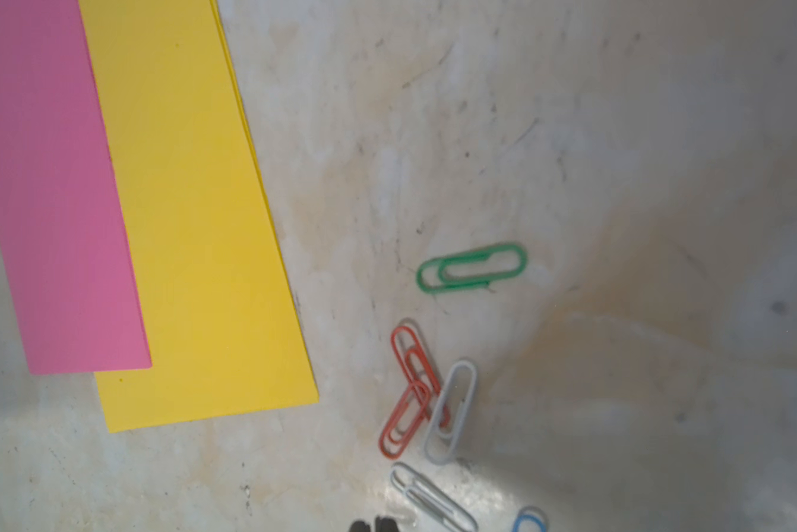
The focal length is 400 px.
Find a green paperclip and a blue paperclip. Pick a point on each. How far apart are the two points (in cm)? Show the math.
Green paperclip: at (472, 257), depth: about 9.9 cm
Blue paperclip: at (527, 512), depth: about 10.1 cm
Difference across the image: about 6.2 cm
Depth difference = 10.1 - 9.9 = 0.2 cm
Distance = sqrt(difference across the image^2 + depth difference^2) = sqrt(6.2^2 + 0.2^2) = 6.2 cm
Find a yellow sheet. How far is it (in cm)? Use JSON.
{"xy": [223, 329], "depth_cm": 15.1}
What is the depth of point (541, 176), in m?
0.088
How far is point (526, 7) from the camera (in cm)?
8.5
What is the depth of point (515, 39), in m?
0.087
